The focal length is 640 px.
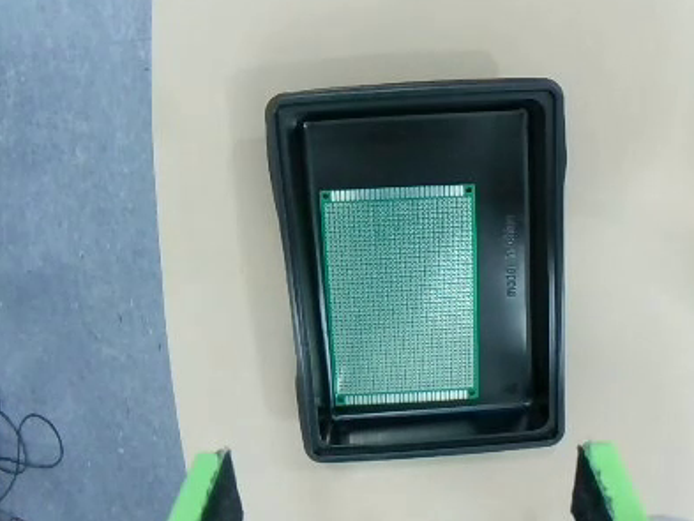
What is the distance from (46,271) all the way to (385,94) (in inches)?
46.98

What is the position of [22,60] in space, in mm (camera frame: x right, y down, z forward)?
(-686, -412, 1168)

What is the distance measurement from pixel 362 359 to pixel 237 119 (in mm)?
143

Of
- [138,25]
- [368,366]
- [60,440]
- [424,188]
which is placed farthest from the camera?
[60,440]

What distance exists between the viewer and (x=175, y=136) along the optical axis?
1.054 feet

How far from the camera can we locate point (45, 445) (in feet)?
4.50

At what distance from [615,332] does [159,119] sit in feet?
0.90

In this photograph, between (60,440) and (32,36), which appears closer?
(32,36)

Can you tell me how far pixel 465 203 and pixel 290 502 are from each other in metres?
0.20

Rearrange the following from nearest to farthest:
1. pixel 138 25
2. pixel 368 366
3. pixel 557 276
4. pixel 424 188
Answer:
pixel 557 276, pixel 424 188, pixel 368 366, pixel 138 25

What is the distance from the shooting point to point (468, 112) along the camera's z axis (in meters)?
0.30

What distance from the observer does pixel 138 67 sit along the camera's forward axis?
1157mm

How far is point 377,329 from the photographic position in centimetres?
33.6

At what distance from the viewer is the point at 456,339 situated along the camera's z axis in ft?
1.10

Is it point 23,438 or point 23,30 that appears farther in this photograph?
point 23,438

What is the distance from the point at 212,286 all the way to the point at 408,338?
0.11m

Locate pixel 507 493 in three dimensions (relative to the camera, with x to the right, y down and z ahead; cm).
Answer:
(9.5, 14.1, 35.8)

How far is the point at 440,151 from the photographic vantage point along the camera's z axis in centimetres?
31.0

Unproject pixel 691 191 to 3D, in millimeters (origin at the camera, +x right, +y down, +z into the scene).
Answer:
(188, -39, 313)

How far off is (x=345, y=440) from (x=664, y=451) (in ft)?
0.65

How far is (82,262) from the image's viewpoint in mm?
1255

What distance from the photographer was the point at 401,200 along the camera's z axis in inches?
12.54
